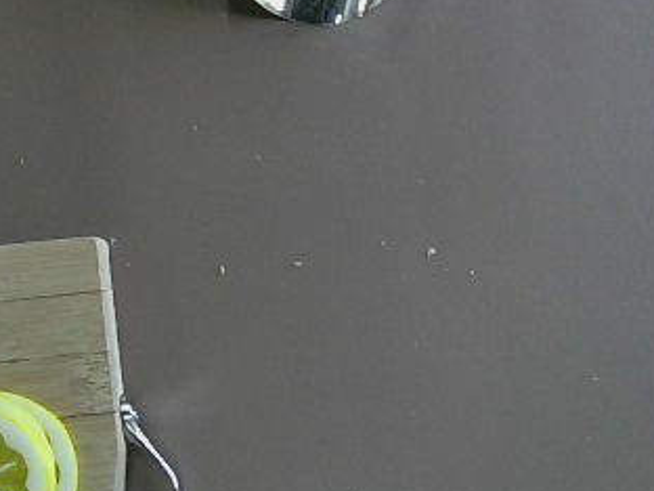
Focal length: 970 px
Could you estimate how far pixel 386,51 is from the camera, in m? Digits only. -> 0.380
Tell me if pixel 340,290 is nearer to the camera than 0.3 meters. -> nope
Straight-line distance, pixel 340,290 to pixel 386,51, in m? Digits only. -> 0.094
